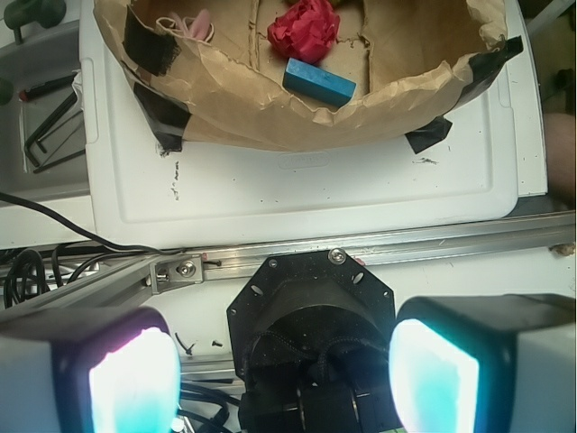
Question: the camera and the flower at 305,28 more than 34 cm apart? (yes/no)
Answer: no

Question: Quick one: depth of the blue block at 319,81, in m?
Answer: The blue block at 319,81 sits about 0.254 m away.

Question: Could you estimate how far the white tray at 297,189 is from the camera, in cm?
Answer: The white tray at 297,189 sits about 28.4 cm away.

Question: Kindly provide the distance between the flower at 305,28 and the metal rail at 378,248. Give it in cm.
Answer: The distance is about 20.4 cm.

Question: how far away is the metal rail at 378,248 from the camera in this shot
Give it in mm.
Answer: 280 mm from the camera.

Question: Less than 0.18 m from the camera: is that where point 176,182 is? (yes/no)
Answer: no

